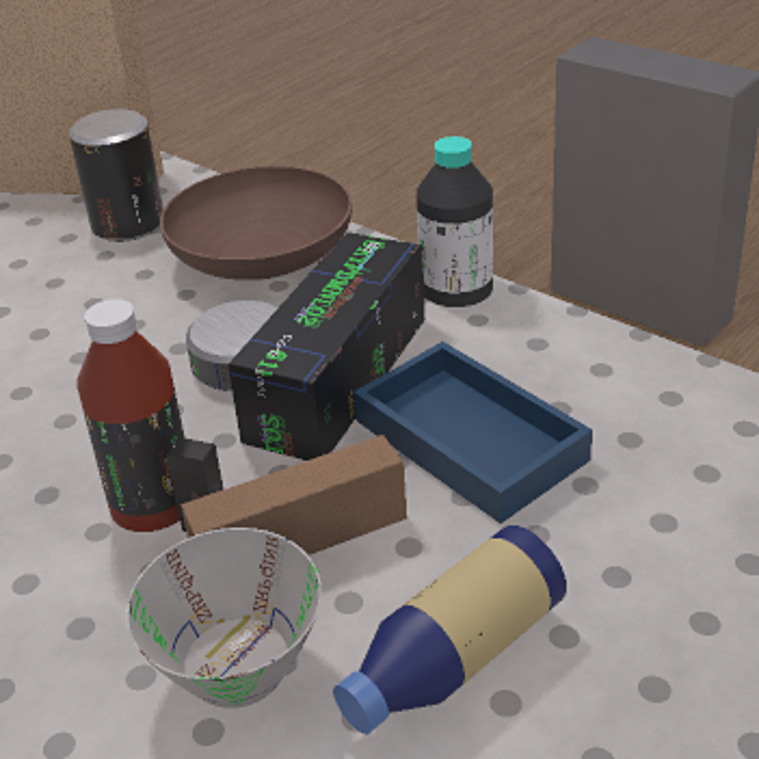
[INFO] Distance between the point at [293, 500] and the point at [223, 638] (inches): 3.6
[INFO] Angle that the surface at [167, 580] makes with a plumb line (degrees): 22
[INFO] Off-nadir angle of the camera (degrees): 53
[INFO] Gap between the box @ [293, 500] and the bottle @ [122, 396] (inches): 1.5
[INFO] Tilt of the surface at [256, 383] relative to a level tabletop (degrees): 90
